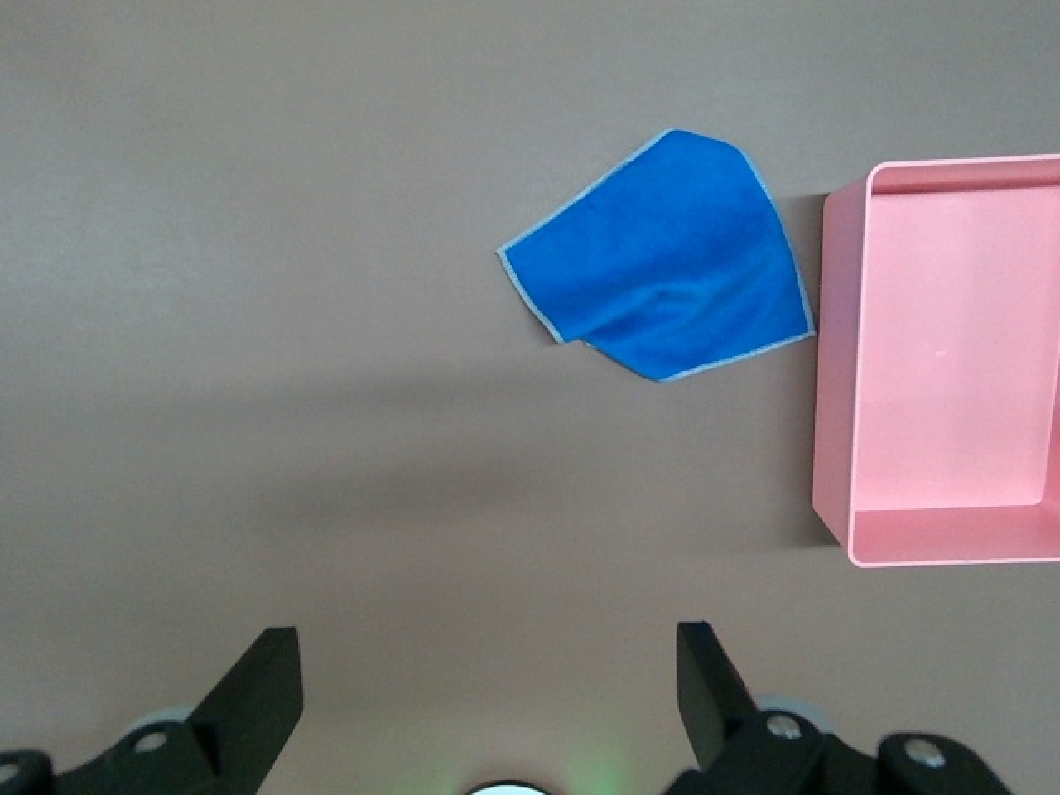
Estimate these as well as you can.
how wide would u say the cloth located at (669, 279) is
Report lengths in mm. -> Looks like 228 mm.
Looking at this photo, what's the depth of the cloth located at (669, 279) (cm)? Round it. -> It's 58 cm away.
